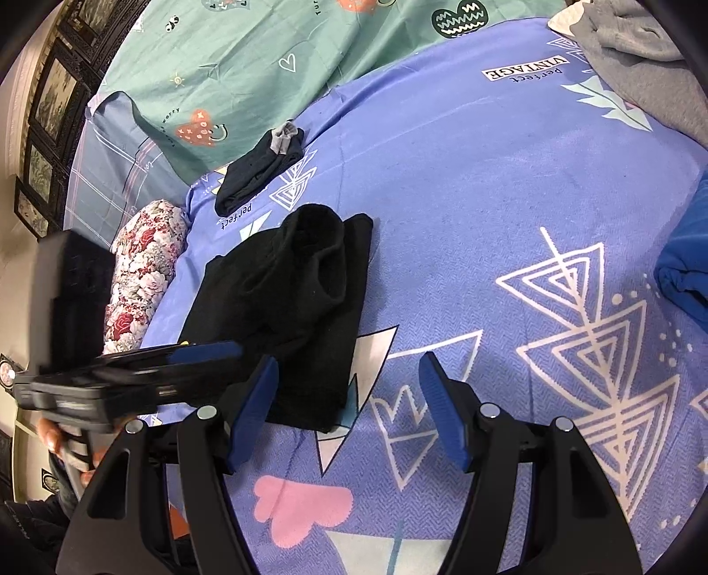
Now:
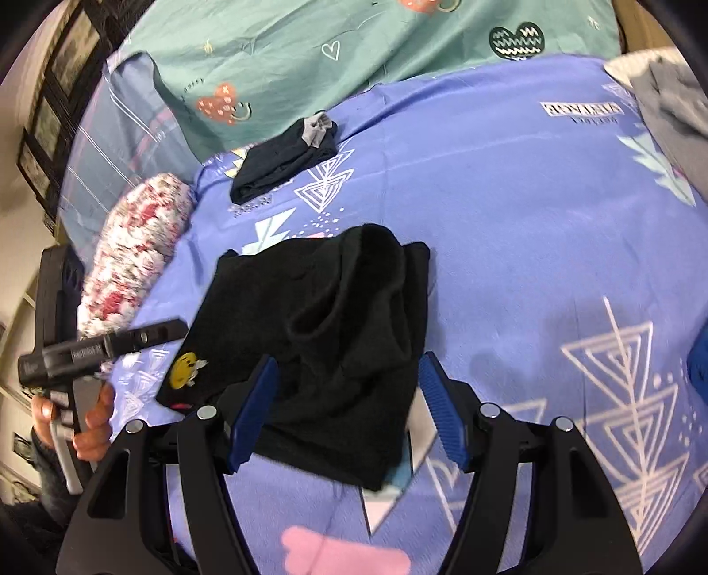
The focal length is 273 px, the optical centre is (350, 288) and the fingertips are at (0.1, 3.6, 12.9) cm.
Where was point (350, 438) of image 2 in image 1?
[304, 389]
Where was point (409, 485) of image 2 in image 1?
[354, 423]
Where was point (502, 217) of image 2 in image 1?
[442, 179]
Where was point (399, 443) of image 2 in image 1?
[346, 386]
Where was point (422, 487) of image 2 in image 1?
[366, 424]
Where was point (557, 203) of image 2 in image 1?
[497, 155]
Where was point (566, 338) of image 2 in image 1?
[501, 271]
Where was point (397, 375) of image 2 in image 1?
[337, 327]
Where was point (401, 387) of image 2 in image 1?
[343, 338]
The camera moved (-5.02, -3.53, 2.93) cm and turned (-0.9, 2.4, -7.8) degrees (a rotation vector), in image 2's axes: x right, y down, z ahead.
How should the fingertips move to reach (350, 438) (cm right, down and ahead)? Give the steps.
Same point in image 1: (304, 389)
Lens distortion: large, but it mostly cancels out here
Corrected for the turn = (304, 389) rotated by (0.9, -2.4, 7.8) degrees = (279, 377)
Disparity in x = 279 - 350 = -71 px
Pixels from centre = 279 - 350 = -71 px
Depth = (focal length * move right - pixels from centre * move ahead) / disparity = (273 * (-5.02) - (-71) * 2.93) / (-71) = (-1370.46 - (-208.03)) / (-71) = -1162.43 / (-71) = 16.4 cm
Right of the camera ~ 0.0 cm
Down from the camera ~ 10.1 cm
Offset = (right, down, depth) - fingertips = (0.0, 10.1, 16.4) - (0.1, 3.6, 12.9) = (-0.1, 6.5, 3.5) cm
Between the fingers? no
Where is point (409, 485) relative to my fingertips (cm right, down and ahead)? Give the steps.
Same point in image 1: (354, 423)
Lens distortion: too large to triangulate
Depth ~ 13.0 cm
Right of the camera ~ 3.5 cm
Down from the camera ~ 11.8 cm
Offset = (right, down, depth) - fingertips = (3.5, 11.8, 13.0) - (0.1, 3.6, 12.9) = (3.4, 8.2, 0.1) cm
Between the fingers? no
